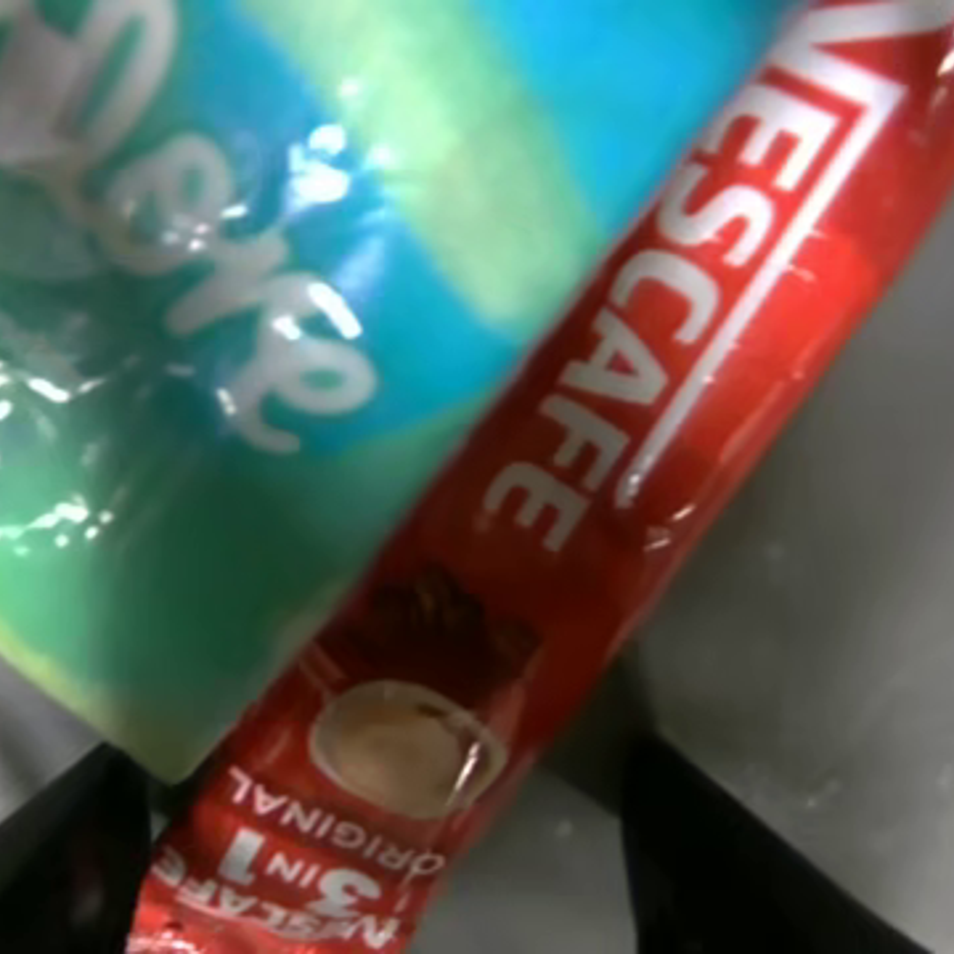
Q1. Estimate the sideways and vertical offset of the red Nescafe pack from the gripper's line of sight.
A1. 0.1 cm to the left / 0.9 cm up.

